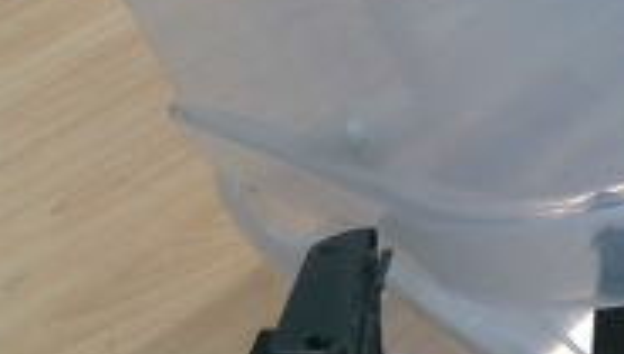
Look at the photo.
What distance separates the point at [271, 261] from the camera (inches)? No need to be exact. ~12 inches
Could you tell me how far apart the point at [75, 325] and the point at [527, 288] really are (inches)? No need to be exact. ~10 inches
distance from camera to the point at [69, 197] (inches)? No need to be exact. ~14 inches
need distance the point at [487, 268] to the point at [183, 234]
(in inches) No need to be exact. ~10 inches
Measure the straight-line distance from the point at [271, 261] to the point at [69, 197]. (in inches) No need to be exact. ~4 inches
